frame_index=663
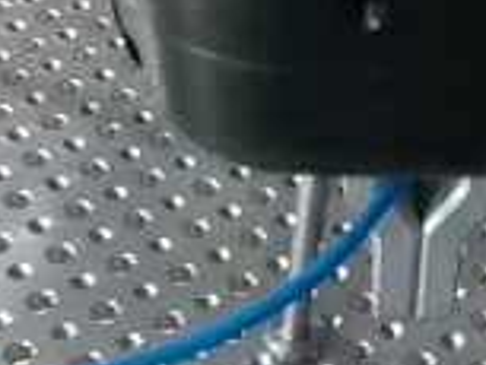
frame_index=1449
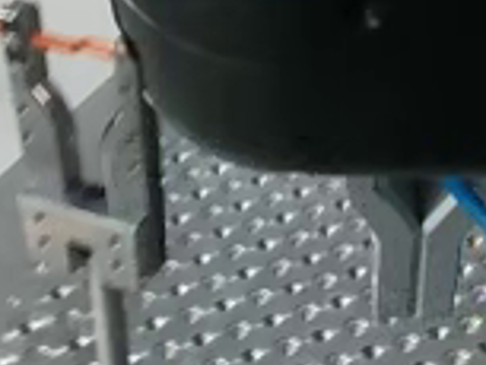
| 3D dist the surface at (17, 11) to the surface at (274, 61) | 5 inches |
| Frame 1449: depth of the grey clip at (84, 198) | 9 inches |
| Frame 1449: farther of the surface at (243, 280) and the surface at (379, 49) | the surface at (243, 280) |
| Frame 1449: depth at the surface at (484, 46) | 3 inches |
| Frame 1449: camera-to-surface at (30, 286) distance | 15 inches |
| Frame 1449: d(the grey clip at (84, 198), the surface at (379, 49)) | 6 inches |
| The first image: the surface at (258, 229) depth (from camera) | 13 inches |
